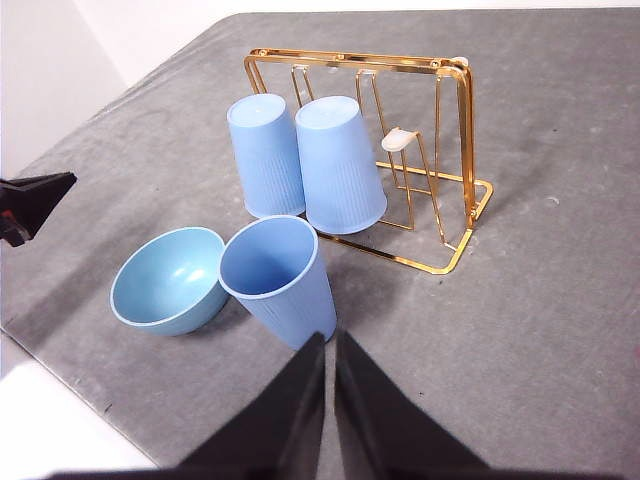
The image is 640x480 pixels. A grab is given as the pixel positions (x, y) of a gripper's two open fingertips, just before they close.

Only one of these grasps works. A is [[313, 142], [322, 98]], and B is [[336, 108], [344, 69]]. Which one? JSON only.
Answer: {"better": "B", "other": "finger_hits_object"}

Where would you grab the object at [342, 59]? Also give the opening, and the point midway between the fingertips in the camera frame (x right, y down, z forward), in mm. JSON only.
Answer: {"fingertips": [[335, 99], [355, 77]], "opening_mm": 35, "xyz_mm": [16, -136, 408]}

